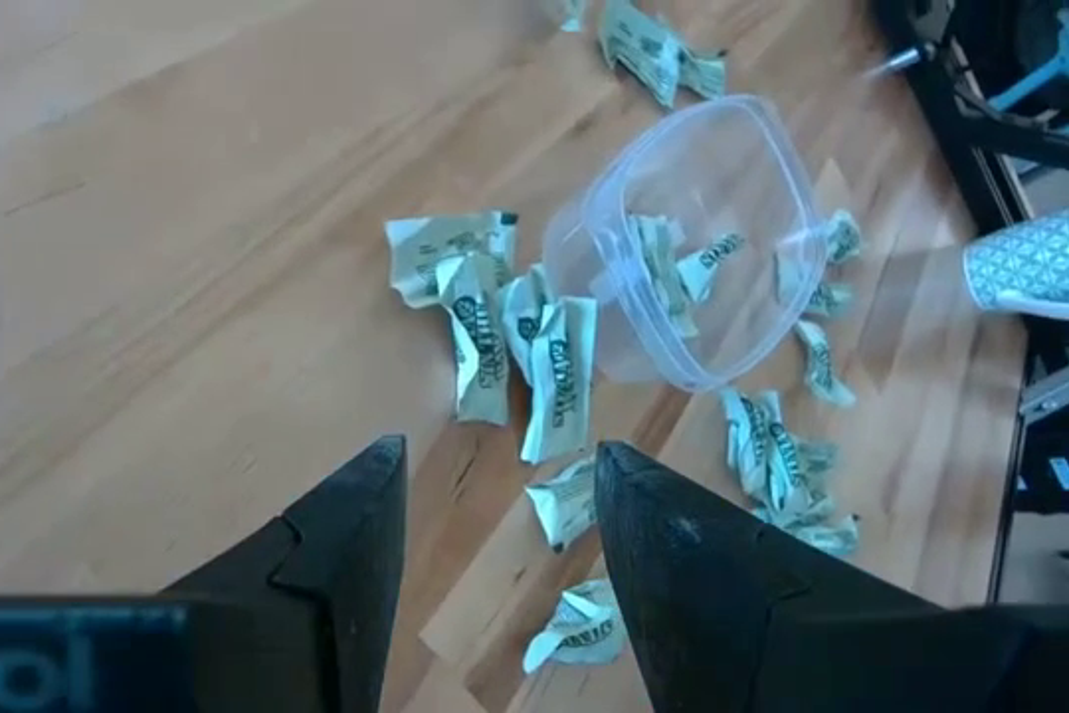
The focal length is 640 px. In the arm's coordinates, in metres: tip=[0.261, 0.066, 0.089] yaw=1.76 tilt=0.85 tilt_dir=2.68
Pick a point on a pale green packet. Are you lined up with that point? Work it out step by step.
Pale green packet: pixel (468, 274)
Going straight down, the gripper lands at: (301, 507)
Offset right in the image ≈ 0.048 m
Offset up in the image ≈ 0.079 m
Image right, in the arm's axes = (cos(yaw), sin(yaw)) = (cos(1.76), sin(1.76)) = (-0.188, 0.982)
Image up, in the arm's axes = (-sin(yaw), cos(yaw)) = (-0.982, -0.188)
Move = offset right × image right + offset up × image up = 0.048 × (-0.188, 0.982) + 0.079 × (-0.982, -0.188) = (-0.087, 0.032) m
Goal = tip + move = (0.261, 0.066) + (-0.087, 0.032) = (0.174, 0.098) m
Length of the move = √((-0.087)² + 0.032²) = 0.093 m
Lined up (within 0.02 m)? 0.093 ≥ 0.02, so no
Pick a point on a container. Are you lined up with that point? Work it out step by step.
Container: pixel (709, 171)
Going straight down, the gripper lands at: (301, 507)
Offset right in the image ≈ 0.211 m
Offset up in the image ≈ 0.184 m
Image right, in the arm's axes = (cos(yaw), sin(yaw)) = (cos(1.76), sin(1.76)) = (-0.188, 0.982)
Image up, in the arm's axes = (-sin(yaw), cos(yaw)) = (-0.982, -0.188)
Move = offset right × image right + offset up × image up = 0.211 × (-0.188, 0.982) + 0.184 × (-0.982, -0.188) = (-0.220, 0.173) m
Goal = tip + move = (0.261, 0.066) + (-0.220, 0.173) = (0.041, 0.239) m
Length of the move = √((-0.220)² + 0.173²) = 0.280 m
Lined up (within 0.02 m)? 0.280 ≥ 0.02, so no
